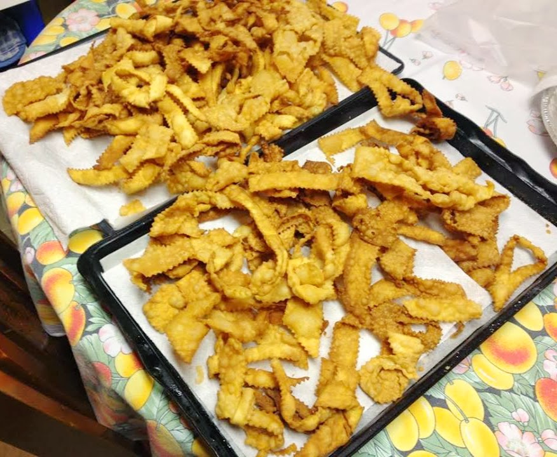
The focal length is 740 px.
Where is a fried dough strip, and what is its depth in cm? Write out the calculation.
Pixel: (419, 179)
Edge pixels: (354, 159), (490, 197)
Apparent span = sqrt((490 - 354)^2 + (197 - 159)^2) = 141 px
Actual span ≈ 14.0 cm
Distance from the camera = focal length * actual span / apparent span = 740 * 14.0 / 141 = 73.5 cm
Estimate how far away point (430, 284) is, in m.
0.700
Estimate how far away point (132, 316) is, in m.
0.670
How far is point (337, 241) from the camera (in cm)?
70.3
